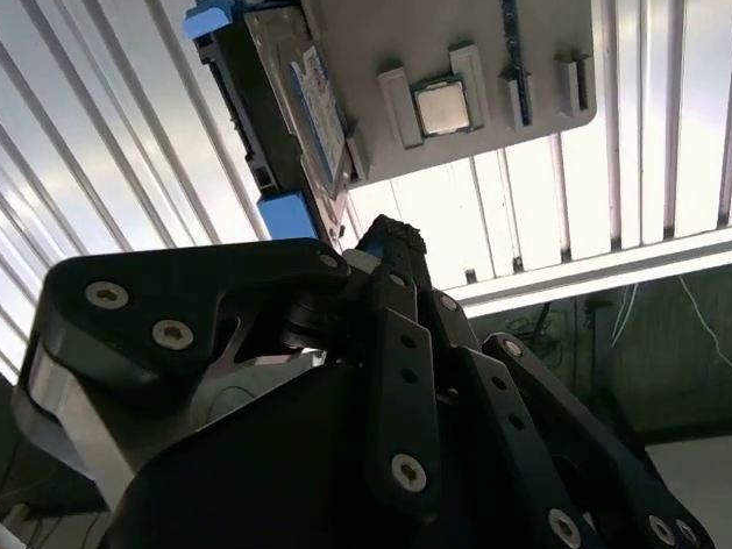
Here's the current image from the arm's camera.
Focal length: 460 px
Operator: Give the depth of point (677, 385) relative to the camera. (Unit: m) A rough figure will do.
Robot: 1.55
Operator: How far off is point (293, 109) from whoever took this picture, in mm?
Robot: 192
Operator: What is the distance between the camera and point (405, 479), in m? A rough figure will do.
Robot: 0.06
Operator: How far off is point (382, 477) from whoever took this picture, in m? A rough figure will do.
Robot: 0.06
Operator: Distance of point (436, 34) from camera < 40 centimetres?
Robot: Yep
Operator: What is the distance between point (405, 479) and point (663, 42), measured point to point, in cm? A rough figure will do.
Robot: 35
